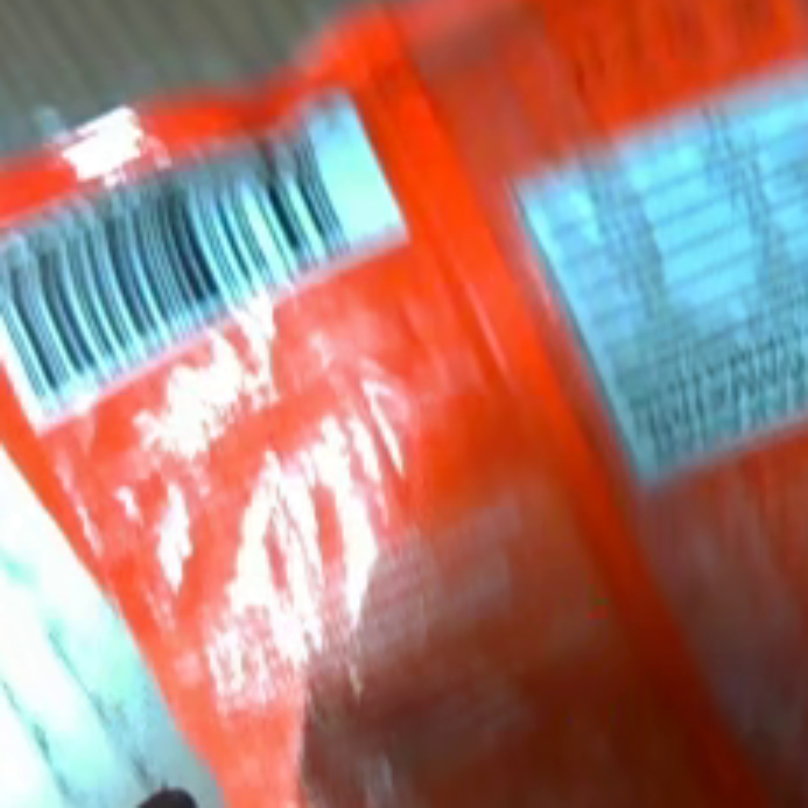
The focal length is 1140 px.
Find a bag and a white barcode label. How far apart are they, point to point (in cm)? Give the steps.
Bag: pixel (442, 330), depth ≈ 10.8 cm
White barcode label: pixel (113, 274), depth ≈ 10.7 cm
Offset in the image plane ≈ 3.2 cm
Depth offset = 10.8 − 10.7 = 0.1 cm
Total distance = √(offset in the image plane² + depth offset²) = √(3.2² + 0.1²) = 3.2 cm
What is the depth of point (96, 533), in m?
0.112
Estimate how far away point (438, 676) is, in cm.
11.3
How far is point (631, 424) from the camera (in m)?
0.110
